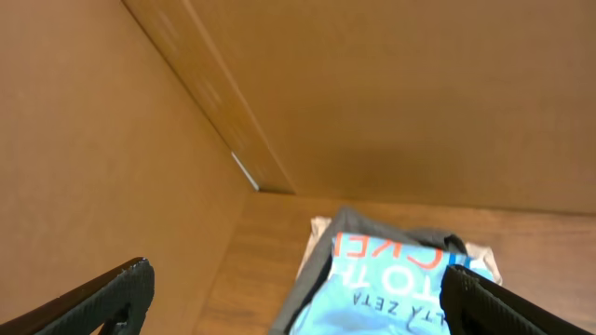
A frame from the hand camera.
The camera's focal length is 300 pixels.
Input: In the camera on the hand, the blue cloth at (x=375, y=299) is how much up or down from the gripper center line?
Output: 24.1 centimeters down.
Input: Would moving the gripper 40 centimeters in its pointing direction leave it still before the blue cloth? Reply YES or NO.
Output: NO.
Input: Is the blue cloth right of the gripper or left of it?
Output: Right.
